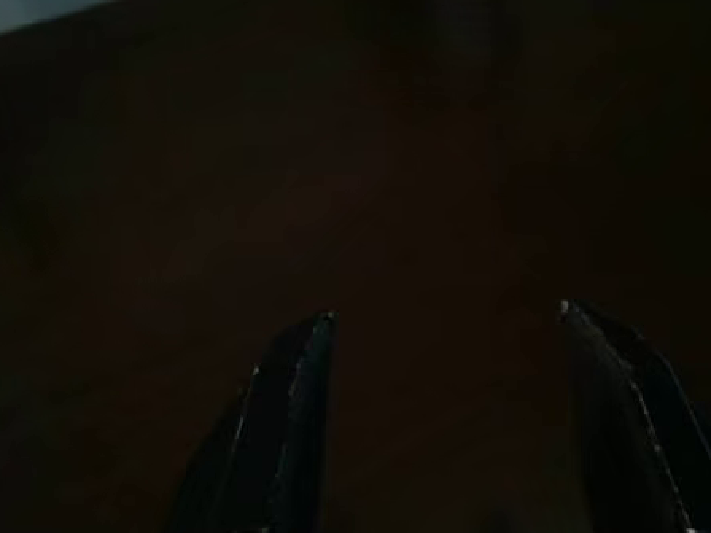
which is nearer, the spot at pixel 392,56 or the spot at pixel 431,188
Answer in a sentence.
The spot at pixel 431,188 is closest.
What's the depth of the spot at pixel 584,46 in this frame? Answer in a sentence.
The spot at pixel 584,46 sits about 0.336 m away.
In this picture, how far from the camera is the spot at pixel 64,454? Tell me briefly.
About 0.216 m.
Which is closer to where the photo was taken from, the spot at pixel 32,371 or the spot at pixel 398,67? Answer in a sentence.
The spot at pixel 32,371 is the nearer one.
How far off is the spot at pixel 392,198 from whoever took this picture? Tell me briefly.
Close to 0.277 m.
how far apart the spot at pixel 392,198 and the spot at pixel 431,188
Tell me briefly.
Approximately 0.018 m.
